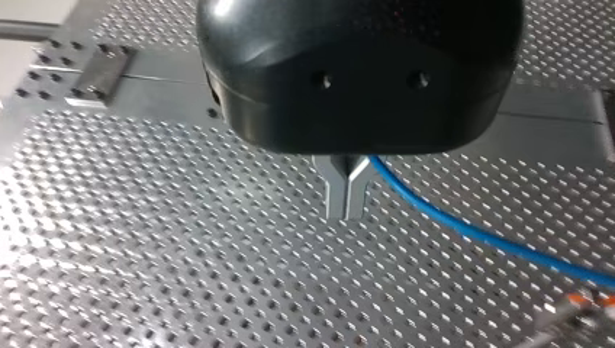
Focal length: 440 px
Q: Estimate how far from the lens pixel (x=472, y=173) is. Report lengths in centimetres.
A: About 46.7 centimetres
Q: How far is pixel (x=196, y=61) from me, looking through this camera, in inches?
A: About 22.2 inches
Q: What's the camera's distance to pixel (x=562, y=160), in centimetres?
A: About 47.4 centimetres
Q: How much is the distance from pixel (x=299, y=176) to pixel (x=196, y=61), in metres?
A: About 0.222 metres
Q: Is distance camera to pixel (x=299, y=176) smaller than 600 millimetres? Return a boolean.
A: True
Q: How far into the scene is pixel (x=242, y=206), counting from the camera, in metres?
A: About 0.450 metres
